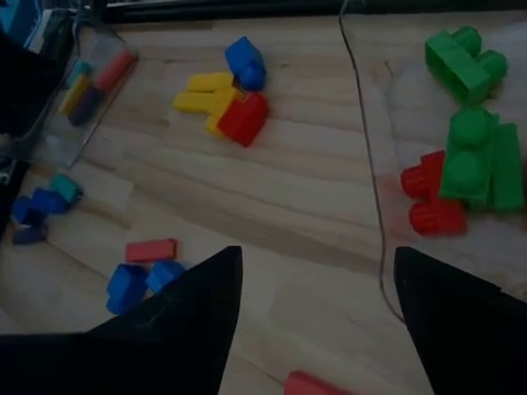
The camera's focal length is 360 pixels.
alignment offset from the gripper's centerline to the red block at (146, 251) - left: 7.4 inches / down: 6.4 inches
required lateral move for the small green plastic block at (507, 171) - right
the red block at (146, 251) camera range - 17.5 inches
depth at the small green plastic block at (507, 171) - 10.1 inches
